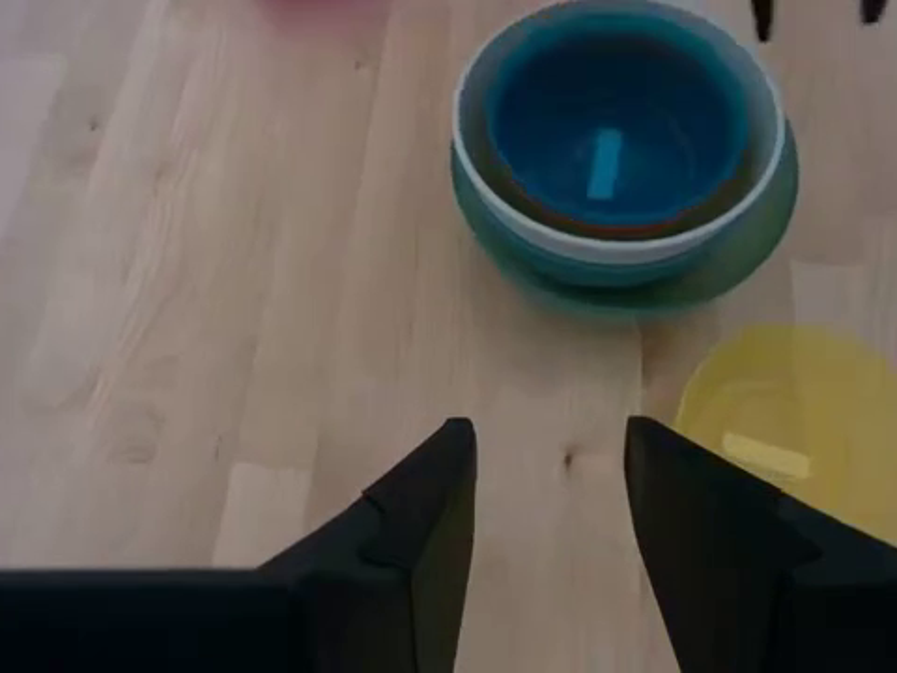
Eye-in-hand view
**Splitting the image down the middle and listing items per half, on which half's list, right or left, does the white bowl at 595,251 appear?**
Right

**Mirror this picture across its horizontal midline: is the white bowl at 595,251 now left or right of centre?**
Right

